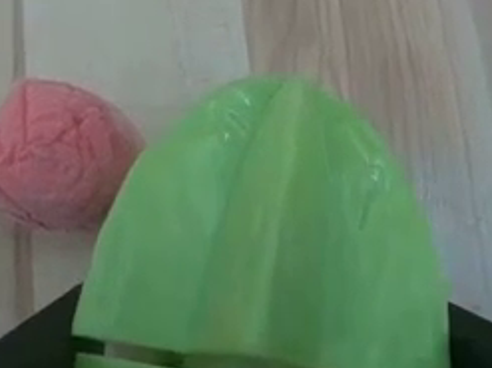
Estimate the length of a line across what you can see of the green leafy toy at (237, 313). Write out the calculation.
True size ≈ 4.6 cm
Edge pixels: (78, 313), (445, 313)
Size in pixels = 445 − 78 = 367 px
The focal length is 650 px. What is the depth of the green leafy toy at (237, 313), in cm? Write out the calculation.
Depth = focal length × true size / size in pixels = 650 × 4.6 / 367 = 8.1 cm
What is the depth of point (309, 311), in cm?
7.6
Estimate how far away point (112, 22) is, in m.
0.126
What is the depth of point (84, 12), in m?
0.127
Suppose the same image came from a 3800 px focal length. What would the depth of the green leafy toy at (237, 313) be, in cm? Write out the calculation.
Depth = focal length × true size / size in pixels = 3800 × 4.6 / 367 = 47.6 cm
